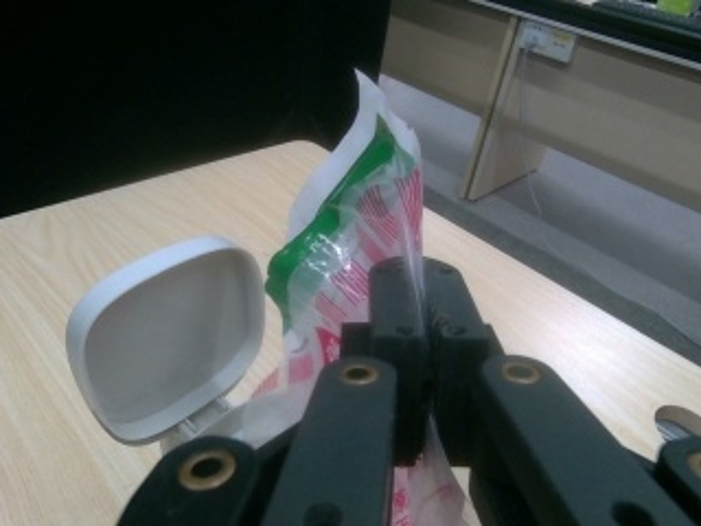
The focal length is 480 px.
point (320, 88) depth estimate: 53.1 in
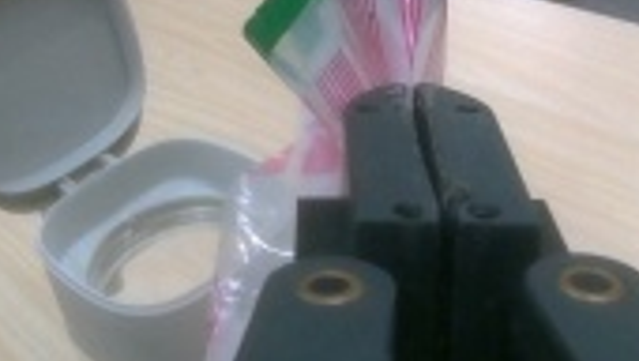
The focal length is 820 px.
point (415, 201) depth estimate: 3.3 in
